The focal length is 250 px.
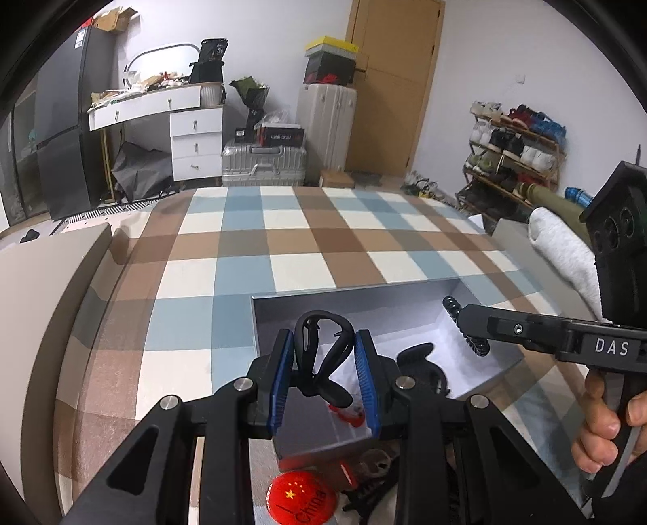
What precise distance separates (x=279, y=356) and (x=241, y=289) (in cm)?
16.4

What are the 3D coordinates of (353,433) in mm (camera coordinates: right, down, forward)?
(20, 108, 145)

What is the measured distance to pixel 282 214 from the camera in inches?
15.11

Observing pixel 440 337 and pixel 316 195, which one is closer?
pixel 440 337

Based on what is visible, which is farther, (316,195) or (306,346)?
(316,195)

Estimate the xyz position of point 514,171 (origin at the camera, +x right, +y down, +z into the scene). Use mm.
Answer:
(1209, -663, 1119)

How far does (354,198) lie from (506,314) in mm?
416

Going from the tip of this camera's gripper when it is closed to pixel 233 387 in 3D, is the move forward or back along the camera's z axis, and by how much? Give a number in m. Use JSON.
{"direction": "back", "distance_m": 0.057}

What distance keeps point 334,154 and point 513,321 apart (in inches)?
64.22

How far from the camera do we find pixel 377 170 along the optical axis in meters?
2.184

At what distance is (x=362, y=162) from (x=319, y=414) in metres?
2.273

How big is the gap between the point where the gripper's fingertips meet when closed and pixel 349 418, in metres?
0.071

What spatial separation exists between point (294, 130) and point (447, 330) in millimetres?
1319

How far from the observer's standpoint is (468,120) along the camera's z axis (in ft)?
4.751

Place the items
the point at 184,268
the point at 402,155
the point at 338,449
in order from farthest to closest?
the point at 402,155 > the point at 184,268 > the point at 338,449

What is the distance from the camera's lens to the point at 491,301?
291 mm

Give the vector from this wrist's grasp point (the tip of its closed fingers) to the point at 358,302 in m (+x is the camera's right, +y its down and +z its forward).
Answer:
(0.026, -0.016, 0.050)

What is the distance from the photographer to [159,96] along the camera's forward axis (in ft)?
3.024

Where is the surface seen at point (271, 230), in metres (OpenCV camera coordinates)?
(-0.073, -0.063, 0.338)

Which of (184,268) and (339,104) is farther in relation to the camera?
(339,104)

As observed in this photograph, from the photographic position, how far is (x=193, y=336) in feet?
0.619

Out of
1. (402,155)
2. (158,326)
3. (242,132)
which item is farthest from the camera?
(402,155)

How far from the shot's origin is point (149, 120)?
1.282m

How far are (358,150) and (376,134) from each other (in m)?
0.231

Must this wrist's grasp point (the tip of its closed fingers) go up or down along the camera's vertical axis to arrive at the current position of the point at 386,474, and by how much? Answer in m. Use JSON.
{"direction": "down", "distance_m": 0.089}

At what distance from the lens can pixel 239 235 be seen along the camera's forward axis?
31.9 centimetres

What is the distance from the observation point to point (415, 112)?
73.23 inches
